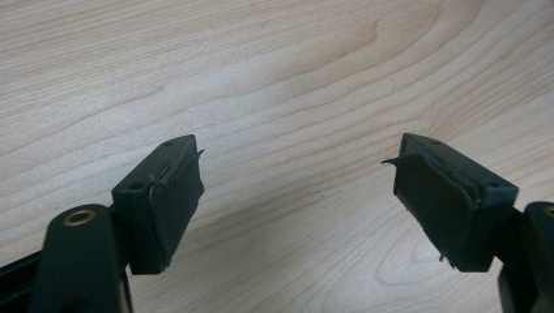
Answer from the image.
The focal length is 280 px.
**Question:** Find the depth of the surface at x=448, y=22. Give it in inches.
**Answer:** About 7.3 inches.

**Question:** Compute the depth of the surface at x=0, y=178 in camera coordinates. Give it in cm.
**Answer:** About 12.3 centimetres.

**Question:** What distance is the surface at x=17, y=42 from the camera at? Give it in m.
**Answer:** About 0.139 metres.

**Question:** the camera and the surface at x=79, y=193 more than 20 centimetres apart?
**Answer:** Nope.

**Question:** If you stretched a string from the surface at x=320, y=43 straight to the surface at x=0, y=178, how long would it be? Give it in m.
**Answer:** About 0.171 metres.

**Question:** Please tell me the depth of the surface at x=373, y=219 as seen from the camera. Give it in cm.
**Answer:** About 14.3 centimetres.

